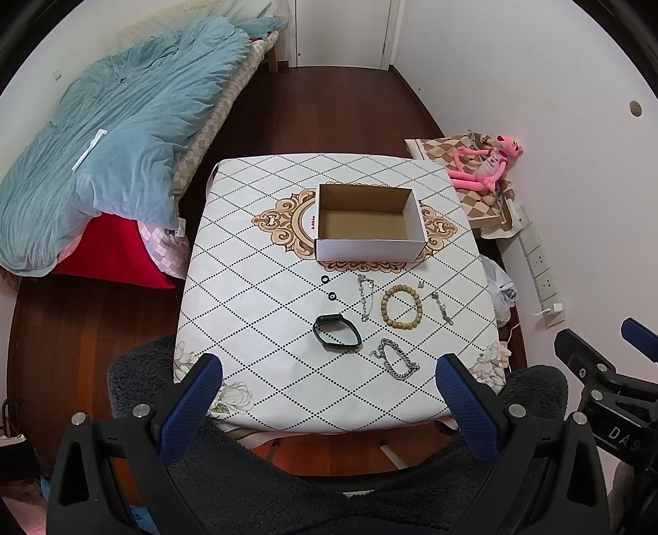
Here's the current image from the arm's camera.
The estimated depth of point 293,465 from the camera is 0.628 meters.
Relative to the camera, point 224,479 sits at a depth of 0.233 meters.
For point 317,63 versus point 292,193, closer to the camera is point 292,193.
